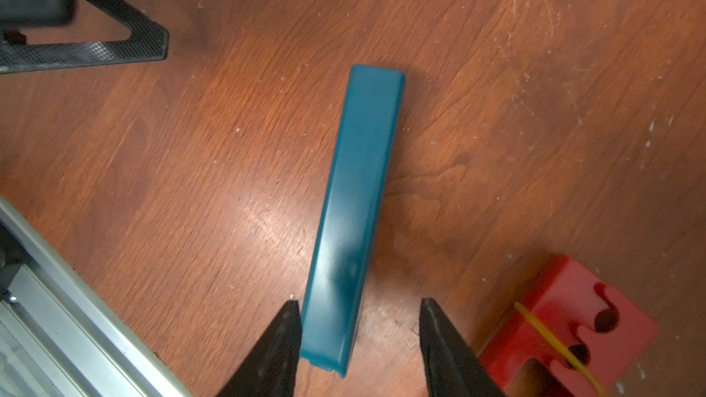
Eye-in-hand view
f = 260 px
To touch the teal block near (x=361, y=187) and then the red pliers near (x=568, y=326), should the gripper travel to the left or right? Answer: right
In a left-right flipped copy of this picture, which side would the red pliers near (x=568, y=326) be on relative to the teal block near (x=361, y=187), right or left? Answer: left
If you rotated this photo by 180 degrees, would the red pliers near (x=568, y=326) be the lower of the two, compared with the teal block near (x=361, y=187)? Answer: no
